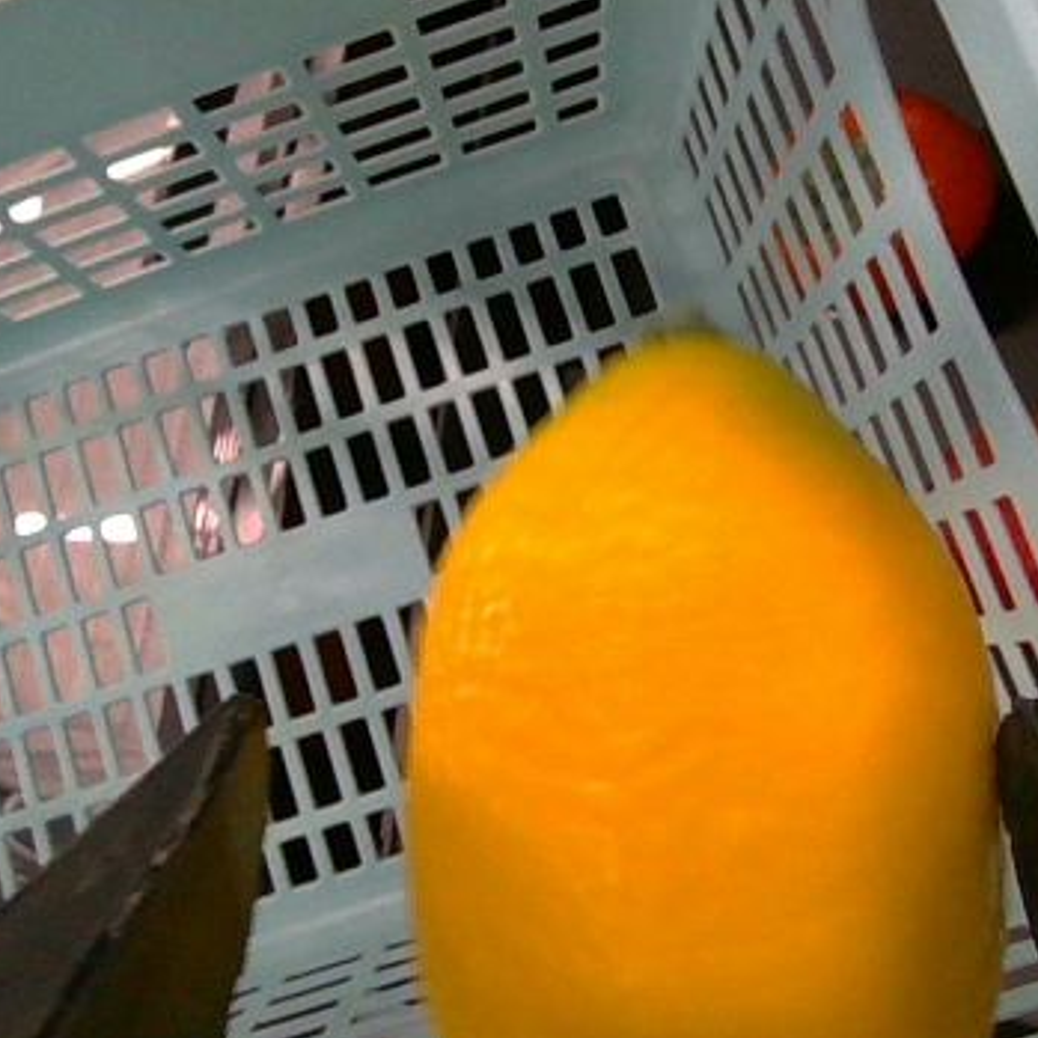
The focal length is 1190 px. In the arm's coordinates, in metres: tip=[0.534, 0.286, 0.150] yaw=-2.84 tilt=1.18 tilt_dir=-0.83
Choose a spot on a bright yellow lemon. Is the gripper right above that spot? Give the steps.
Bright yellow lemon: at (703, 762)
Where the gripper would land: (616, 743)
Gap right in the image ≈ 0.011 m
Gap up in the image ≈ -0.005 m
Image right, in the arm's axes = (cos(yaw), sin(yaw)) = (cos(-2.84), sin(-2.84)) = (-0.955, -0.297)
Image up, in the arm's axes = (-sin(yaw), cos(yaw)) = (0.297, -0.955)
Move = gap right * image right + gap up * image up = 0.011 * (-0.955, -0.297) + (-0.005) * (0.297, -0.955) = (-0.012, 0.002) m
Goal = tip + move = (0.534, 0.286) + (-0.012, 0.002) = (0.522, 0.288) m
Length of the move = sqrt((-0.012)^2 + 0.002^2) = 0.012 m
Lined up (within 0.02 m)? 0.012 < 0.02, so yes
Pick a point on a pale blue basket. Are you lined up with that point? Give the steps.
Pale blue basket: at (19, 197)
Where the gripper would land: (616, 743)
Gap right in the image ≈ -0.206 m
Gap up in the image ≈ 0.182 m
Image right, in the arm's axes = (cos(yaw), sin(yaw)) = (cos(-2.84), sin(-2.84)) = (-0.955, -0.297)
Image up, in the arm's axes = (-sin(yaw), cos(yaw)) = (0.297, -0.955)
Move = gap right * image right + gap up * image up = -0.206 * (-0.955, -0.297) + 0.182 * (0.297, -0.955) = (0.251, -0.113) m
Goal = tip + move = (0.534, 0.286) + (0.251, -0.113) = (0.785, 0.173) m
Length of the move = sqrt(0.251^2 + (-0.113)^2) = 0.275 m
Lined up (within 0.02 m)? 0.275 >= 0.02, so no
